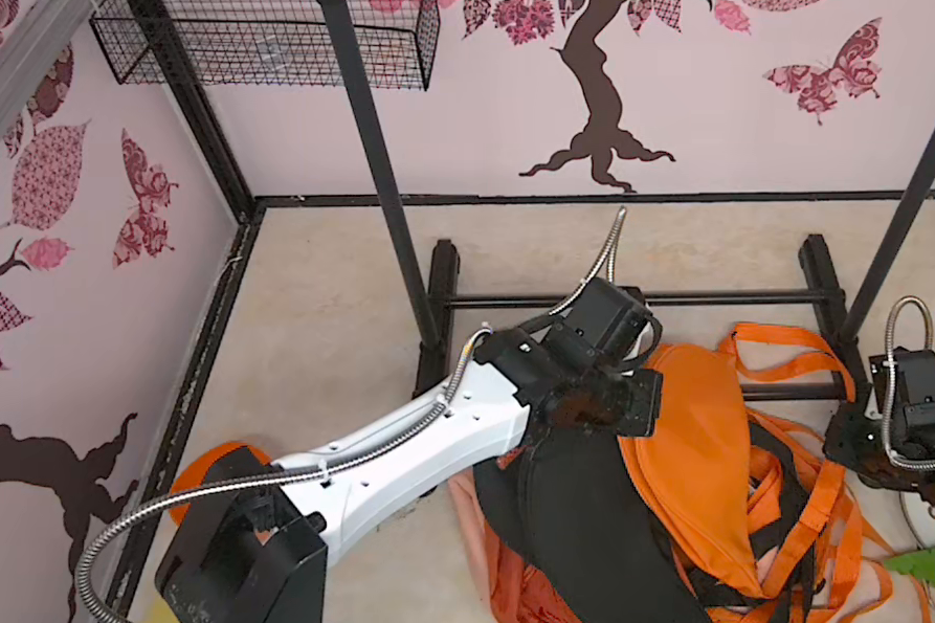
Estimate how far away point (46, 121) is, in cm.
81.6
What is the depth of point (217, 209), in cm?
121.2
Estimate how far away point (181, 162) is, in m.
1.096
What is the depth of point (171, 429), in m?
1.023
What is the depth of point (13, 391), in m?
0.718
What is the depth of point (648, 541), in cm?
76.8
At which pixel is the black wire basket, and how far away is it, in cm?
(227, 28), 123.5 cm
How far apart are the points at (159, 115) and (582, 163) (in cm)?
61.5
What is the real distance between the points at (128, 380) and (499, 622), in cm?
54.0
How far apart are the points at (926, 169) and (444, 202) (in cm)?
74.3
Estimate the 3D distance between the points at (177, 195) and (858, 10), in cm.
99.4
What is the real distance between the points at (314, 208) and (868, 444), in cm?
90.6
